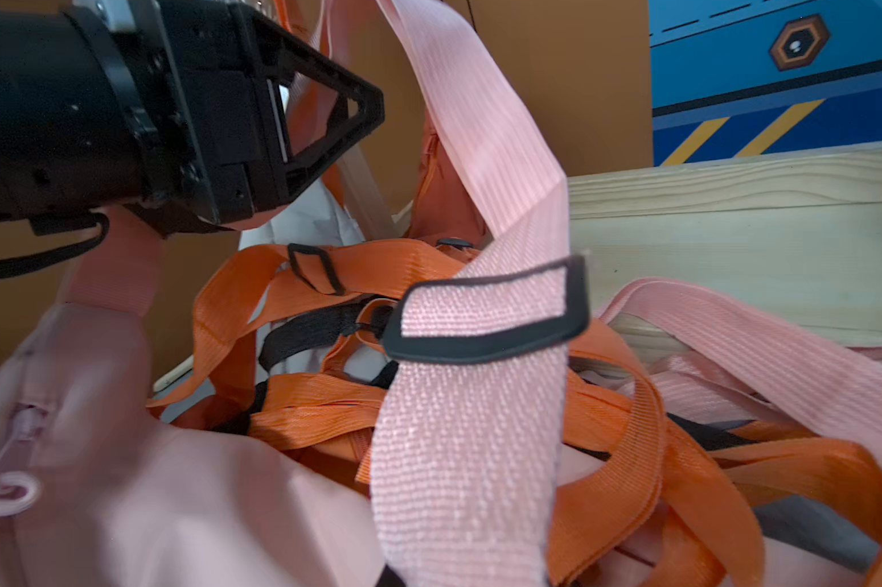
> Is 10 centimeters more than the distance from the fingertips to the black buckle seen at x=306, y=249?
No.
